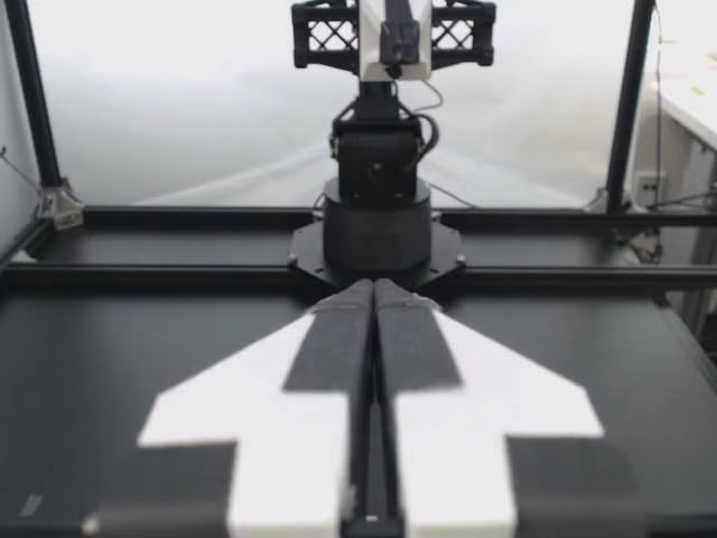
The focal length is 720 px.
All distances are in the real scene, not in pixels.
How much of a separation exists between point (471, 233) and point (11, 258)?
53.7 cm

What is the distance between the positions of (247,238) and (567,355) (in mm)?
414

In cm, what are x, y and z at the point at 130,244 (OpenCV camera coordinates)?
(-30.1, -2.4, 86.1)

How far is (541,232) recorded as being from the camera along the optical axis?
2.874ft

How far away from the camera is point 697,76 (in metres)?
1.30

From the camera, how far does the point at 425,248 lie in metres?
0.74

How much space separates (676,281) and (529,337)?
189 millimetres

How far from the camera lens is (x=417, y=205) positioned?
0.71 m

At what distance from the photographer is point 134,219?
0.91m

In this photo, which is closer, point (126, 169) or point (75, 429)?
point (75, 429)

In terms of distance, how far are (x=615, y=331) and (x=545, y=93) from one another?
0.38 meters

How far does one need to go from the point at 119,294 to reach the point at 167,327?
9.5cm

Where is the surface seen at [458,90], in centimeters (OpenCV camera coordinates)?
(10.4, -23.3, 95.0)

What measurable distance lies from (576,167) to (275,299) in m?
0.47

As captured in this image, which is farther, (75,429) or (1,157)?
(1,157)

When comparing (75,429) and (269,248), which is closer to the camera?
(75,429)

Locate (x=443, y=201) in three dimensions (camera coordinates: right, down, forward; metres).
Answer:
(0.087, -0.089, 0.995)

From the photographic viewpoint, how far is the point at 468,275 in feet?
2.51

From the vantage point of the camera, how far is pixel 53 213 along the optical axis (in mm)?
905

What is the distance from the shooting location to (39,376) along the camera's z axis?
2.077 ft

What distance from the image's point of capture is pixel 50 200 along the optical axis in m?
0.91
